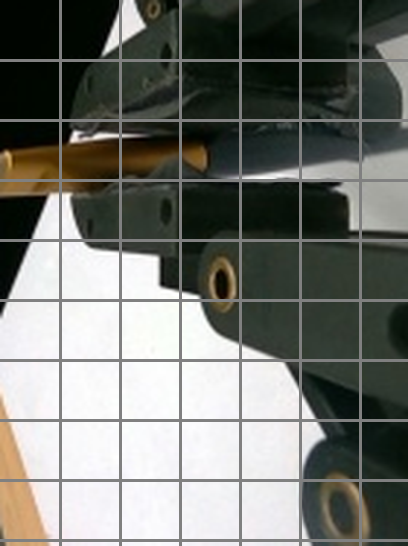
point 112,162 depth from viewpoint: 10.3 centimeters
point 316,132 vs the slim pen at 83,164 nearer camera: The slim pen at 83,164
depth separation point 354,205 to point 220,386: 5.5 centimeters
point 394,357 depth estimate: 5.5 centimeters
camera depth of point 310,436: 28.6 centimeters
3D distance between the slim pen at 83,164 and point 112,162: 0.5 centimeters
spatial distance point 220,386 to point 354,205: 11.9 centimeters
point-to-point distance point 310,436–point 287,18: 23.3 centimeters
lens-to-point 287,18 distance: 7.8 centimeters
